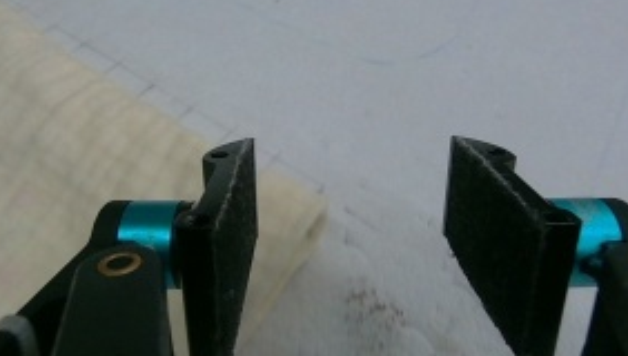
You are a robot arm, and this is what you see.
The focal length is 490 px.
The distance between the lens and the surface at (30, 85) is 165 millimetres.
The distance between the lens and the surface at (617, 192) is 167 millimetres.
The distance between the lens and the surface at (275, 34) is 202 millimetres.
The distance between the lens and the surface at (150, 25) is 202 millimetres.
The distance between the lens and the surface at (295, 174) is 163 millimetres.
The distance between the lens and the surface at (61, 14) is 203 millimetres.
